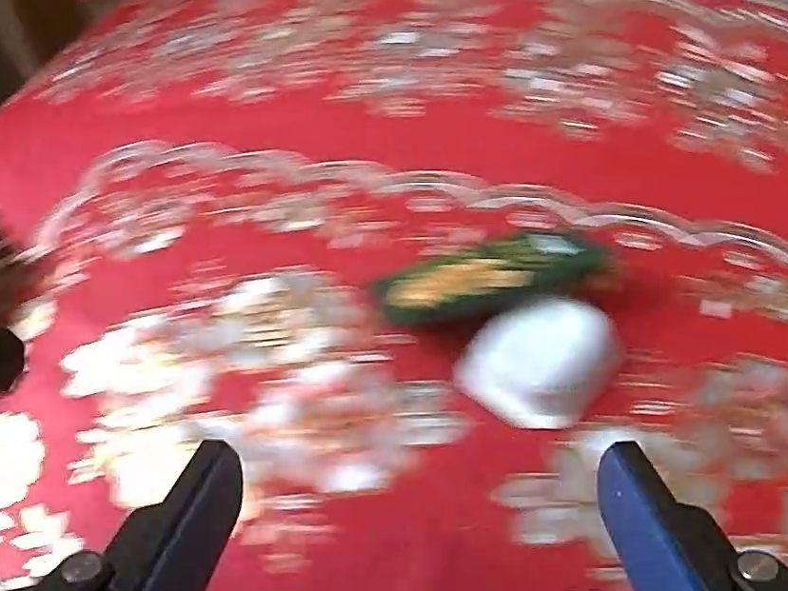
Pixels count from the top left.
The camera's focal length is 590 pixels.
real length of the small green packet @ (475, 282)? Roughly 3.6 inches
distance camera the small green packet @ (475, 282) Roughly 8.5 inches
